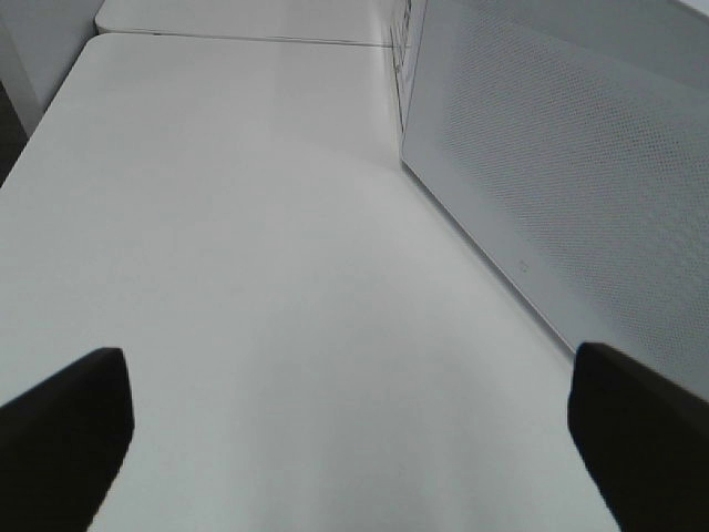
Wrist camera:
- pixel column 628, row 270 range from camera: 34.2 cm.
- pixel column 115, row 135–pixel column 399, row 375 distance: 38.8 cm.
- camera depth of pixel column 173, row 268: 45.7 cm.
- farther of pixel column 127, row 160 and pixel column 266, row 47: Pixel column 266, row 47.
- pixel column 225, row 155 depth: 55.9 cm.
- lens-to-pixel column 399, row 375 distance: 40.2 cm.
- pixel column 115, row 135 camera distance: 57.1 cm.
